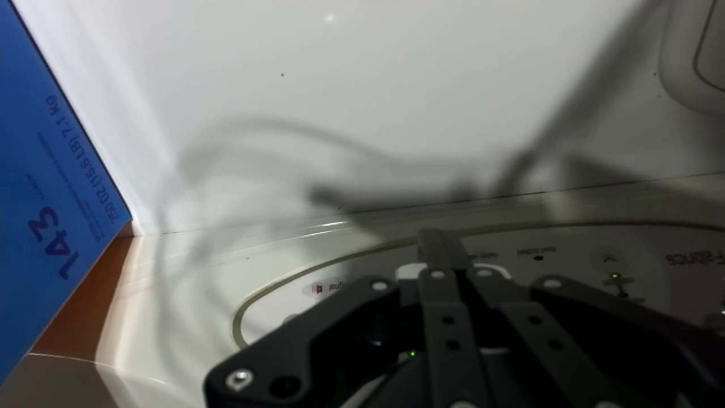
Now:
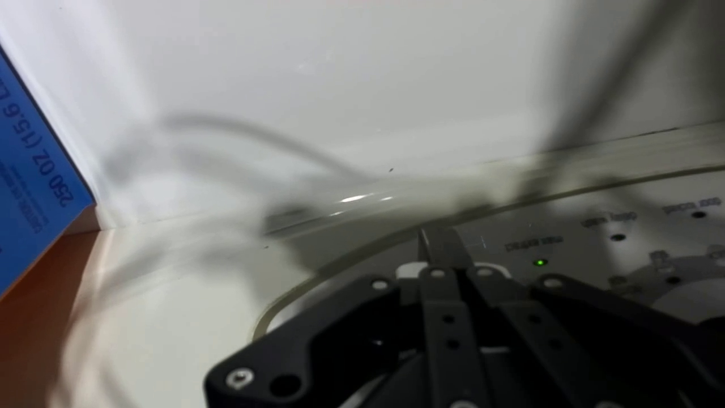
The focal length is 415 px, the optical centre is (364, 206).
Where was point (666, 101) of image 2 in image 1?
[537, 175]
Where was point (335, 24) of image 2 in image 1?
[301, 116]
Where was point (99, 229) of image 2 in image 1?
[133, 236]
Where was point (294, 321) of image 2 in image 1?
on the gripper
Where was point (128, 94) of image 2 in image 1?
[160, 151]
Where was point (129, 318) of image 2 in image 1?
[153, 300]
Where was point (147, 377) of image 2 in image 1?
[164, 340]
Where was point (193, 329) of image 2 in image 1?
[195, 311]
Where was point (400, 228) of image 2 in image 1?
[341, 252]
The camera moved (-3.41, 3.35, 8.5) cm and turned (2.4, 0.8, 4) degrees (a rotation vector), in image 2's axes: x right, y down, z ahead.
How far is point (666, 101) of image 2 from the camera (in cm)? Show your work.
Same point in image 1: (537, 175)
Lens distortion: small
Without the rotation = (537, 175) rotated by (-2.4, -0.8, -4) degrees = (528, 181)
Shift in x = 528 - 666 = -138 px
Pixels from centre = 528 - 364 = 164 px
Depth = (focal length * move right - pixels from centre * move ahead) / shift = (415 * (-3.41) - 164 * 8.5) / (-138) = (-1415.15 - 1394) / (-138) = -2809.15 / (-138) = 20.4 cm
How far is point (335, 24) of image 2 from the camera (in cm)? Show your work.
Same point in image 1: (301, 116)
Lens distortion: small
Without the rotation = (301, 116) rotated by (-2.4, -0.8, -4) degrees = (290, 139)
Shift in y = 139 - 24 = 115 px
Pixels from centre = 139 - 206 = -67 px
Depth = (focal length * move down - pixels from centre * move ahead) / shift = (415 * 3.35 - (-67) * 8.5) / 115 = (1390.25 - (-569.5)) / 115 = 1959.75 / 115 = 17.0 cm
